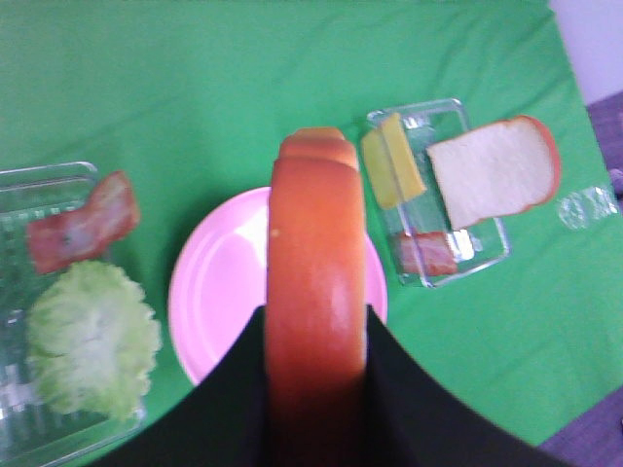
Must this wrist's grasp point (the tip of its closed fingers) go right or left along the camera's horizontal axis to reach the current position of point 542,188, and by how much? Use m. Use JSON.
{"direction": "right", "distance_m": 0.231}

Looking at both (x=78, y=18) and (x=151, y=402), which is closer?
(x=151, y=402)

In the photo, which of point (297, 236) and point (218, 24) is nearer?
point (297, 236)

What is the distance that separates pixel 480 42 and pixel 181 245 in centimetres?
52.2

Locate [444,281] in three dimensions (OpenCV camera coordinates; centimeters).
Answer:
(14.0, 7.2, 50.0)

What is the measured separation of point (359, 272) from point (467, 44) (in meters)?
0.672

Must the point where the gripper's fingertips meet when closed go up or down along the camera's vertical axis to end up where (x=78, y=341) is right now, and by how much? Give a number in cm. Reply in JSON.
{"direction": "down", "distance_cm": 6.3}

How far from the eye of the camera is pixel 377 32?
1.962 feet

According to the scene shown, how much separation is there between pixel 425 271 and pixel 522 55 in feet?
1.427

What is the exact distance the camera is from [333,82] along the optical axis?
547 millimetres

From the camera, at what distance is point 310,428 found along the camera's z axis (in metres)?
0.085

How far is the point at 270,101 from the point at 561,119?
19.23 inches

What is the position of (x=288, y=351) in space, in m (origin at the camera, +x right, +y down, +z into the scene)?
(-0.004, 0.024, 0.084)

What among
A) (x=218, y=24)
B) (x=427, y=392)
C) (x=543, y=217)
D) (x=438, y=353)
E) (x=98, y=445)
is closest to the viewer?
(x=427, y=392)

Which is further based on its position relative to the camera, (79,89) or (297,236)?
(79,89)

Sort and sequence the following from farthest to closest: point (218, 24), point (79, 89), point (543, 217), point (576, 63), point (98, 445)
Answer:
point (576, 63) > point (543, 217) > point (218, 24) > point (79, 89) > point (98, 445)

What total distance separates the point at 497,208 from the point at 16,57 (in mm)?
479

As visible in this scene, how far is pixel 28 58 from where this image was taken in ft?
1.314

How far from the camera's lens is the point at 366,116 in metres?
0.558

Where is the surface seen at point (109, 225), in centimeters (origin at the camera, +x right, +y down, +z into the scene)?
(-13.9, 0.9, 33.7)

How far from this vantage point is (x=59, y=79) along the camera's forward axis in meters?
0.408

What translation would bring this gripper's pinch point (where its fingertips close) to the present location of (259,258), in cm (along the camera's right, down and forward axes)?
(-4.6, 1.1, 32.0)

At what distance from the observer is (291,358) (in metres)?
0.084

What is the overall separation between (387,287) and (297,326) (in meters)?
0.448

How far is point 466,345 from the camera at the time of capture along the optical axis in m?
0.554

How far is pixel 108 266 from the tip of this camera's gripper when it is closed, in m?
0.262

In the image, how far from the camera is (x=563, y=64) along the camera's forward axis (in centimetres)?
77.7
